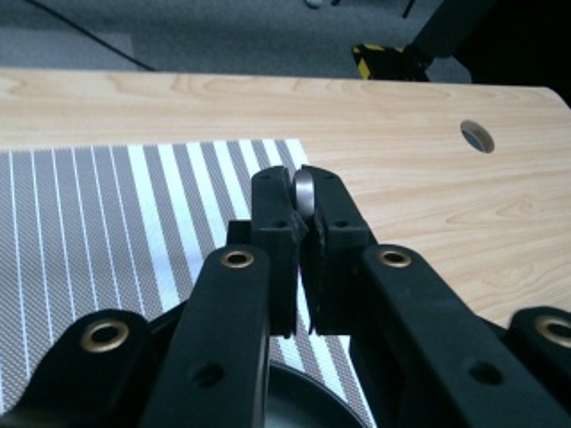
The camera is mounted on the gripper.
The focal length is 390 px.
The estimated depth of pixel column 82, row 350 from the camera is 0.06 meters.
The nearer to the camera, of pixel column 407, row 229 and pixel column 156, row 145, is pixel column 156, row 145.
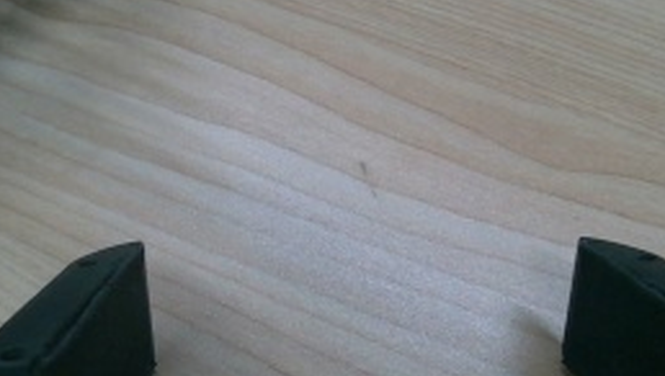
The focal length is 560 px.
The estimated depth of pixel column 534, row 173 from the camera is 0.13 meters.
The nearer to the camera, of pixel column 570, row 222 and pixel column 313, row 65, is pixel column 570, row 222.
